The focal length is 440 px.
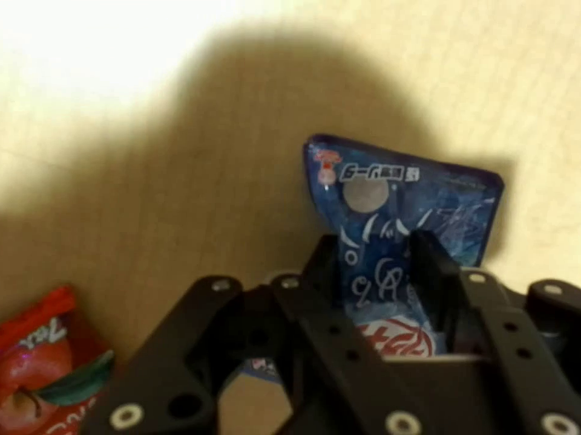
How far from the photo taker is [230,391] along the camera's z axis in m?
0.115

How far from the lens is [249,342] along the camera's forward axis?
11.5 centimetres

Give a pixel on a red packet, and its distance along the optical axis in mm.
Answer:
(16,375), 147 mm

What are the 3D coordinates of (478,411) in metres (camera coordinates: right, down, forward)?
(0.035, 0.036, 0.082)

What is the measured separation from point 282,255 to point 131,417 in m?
0.097

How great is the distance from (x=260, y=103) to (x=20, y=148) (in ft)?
0.260

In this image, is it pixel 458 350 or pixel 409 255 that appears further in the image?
pixel 409 255

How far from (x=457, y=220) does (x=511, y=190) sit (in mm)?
40

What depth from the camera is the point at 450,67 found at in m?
0.167

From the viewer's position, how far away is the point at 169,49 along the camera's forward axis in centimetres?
14.6

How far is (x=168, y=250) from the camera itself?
0.162m

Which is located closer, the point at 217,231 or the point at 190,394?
the point at 190,394

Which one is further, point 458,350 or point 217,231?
point 217,231

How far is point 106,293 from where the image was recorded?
0.161m

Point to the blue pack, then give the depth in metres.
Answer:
[402,193], 0.152 metres

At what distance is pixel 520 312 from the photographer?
0.340 ft

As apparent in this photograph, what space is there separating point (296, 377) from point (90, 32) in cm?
12.1

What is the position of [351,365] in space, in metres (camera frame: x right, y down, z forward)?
(0.012, 0.029, 0.086)

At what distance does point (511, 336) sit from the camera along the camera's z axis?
0.095 meters
